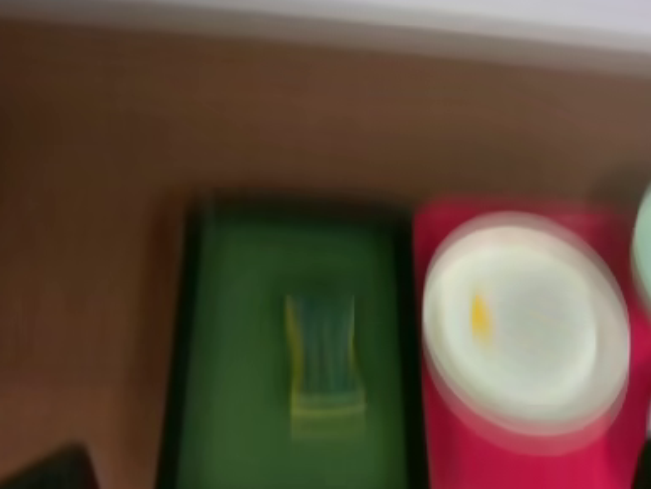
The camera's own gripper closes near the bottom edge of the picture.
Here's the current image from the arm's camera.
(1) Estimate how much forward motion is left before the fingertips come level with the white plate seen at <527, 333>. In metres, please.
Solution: 0.346 m
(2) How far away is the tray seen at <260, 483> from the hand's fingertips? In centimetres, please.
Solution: 33.9 cm
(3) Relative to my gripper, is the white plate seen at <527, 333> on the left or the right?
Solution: Right
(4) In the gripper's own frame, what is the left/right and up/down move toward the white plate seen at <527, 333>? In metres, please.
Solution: Right 0.141 m, then down 0.188 m
